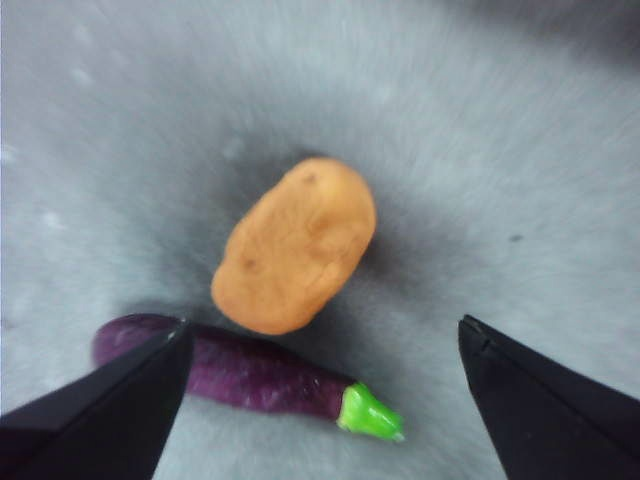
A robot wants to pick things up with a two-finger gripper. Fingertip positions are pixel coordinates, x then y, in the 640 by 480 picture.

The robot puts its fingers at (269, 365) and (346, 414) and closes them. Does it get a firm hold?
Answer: No

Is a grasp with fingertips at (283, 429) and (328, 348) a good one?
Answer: Yes

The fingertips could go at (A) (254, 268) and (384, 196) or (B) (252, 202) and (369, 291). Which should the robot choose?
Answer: B

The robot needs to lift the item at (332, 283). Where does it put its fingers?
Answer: [[254, 202], [358, 303]]

